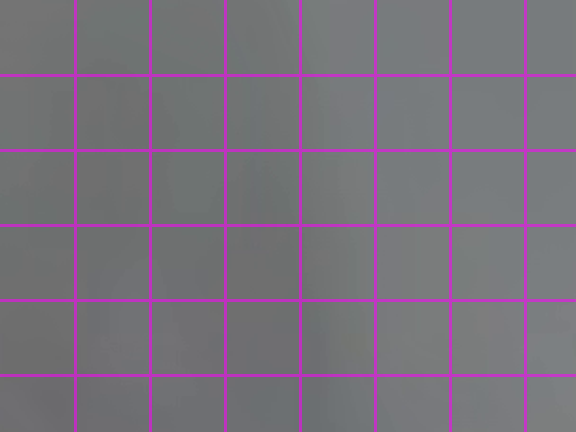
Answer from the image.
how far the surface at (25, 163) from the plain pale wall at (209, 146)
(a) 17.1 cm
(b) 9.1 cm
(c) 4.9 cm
b
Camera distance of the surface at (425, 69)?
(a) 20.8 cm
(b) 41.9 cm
b
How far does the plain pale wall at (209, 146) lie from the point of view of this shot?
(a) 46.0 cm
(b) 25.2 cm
a
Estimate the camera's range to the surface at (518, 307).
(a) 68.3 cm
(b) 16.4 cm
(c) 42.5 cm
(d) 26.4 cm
c
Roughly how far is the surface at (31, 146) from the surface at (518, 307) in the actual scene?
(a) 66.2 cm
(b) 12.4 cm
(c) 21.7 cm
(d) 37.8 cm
c
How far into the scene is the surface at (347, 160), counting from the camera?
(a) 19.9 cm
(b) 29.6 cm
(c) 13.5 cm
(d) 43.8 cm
d
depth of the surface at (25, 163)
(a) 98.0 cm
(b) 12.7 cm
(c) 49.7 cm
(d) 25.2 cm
c
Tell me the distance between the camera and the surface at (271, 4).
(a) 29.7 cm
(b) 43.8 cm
b
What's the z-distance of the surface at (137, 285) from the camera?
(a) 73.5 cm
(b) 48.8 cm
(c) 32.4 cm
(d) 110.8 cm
b
